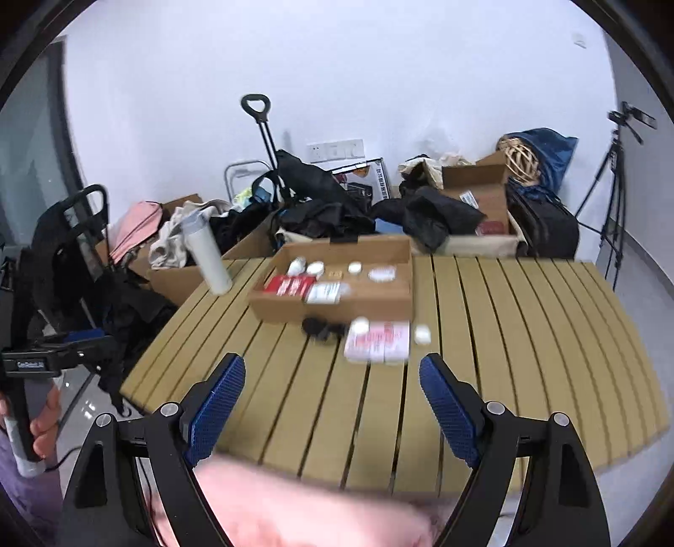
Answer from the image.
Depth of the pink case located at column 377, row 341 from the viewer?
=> 41.1 cm
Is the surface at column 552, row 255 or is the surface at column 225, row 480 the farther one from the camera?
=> the surface at column 552, row 255
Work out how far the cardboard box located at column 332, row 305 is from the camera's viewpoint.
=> 45.1 cm
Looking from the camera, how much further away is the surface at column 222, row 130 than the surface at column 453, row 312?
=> 58.8 cm
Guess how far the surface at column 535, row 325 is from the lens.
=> 37.0 cm
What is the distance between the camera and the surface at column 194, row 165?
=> 117.9 cm
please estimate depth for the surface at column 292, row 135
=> 100.4 cm
